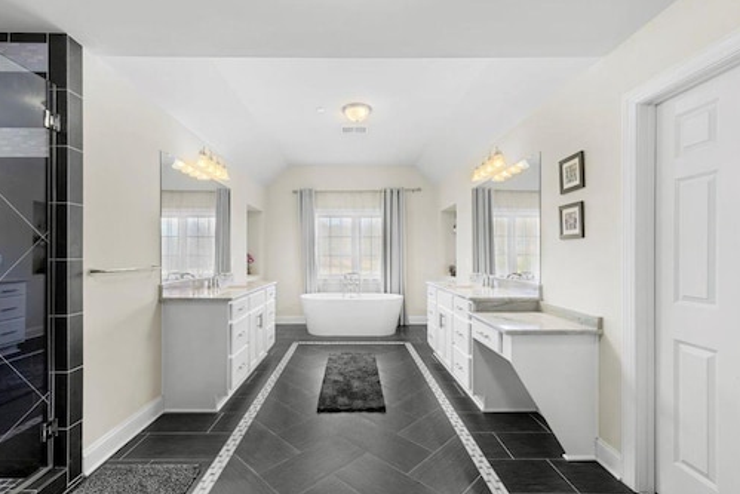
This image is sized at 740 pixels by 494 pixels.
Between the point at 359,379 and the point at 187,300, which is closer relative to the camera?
the point at 187,300

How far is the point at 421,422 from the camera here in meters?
2.79

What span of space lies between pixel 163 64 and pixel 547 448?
3471 millimetres

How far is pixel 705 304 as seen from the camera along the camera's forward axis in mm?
1755

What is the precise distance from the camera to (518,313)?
3.00m

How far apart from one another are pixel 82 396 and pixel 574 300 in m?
2.97

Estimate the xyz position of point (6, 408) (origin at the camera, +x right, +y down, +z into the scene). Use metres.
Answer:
(-1.87, 0.83, 1.91)

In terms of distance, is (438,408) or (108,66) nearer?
(108,66)

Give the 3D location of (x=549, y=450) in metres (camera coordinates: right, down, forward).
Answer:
(1.09, 1.24, 2.41)

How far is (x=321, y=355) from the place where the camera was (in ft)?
14.9

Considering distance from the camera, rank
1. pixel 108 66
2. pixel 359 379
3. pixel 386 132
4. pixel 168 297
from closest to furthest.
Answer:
pixel 108 66, pixel 168 297, pixel 359 379, pixel 386 132

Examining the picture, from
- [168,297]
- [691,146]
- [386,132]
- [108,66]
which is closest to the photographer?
[691,146]

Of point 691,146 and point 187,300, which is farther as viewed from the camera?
point 187,300

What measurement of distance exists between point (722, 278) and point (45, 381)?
3.16 m

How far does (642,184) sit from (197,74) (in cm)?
292

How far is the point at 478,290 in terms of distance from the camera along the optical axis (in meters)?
3.98

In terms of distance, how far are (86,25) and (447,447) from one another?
304cm

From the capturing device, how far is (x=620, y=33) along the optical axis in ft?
6.80

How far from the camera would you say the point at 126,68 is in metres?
2.43

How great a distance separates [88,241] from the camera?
6.89ft

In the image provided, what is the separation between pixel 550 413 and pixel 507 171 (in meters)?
2.14

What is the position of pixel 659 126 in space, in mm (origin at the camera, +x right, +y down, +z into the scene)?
(1416, -587, 2010)

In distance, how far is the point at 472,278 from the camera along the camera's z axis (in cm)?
477
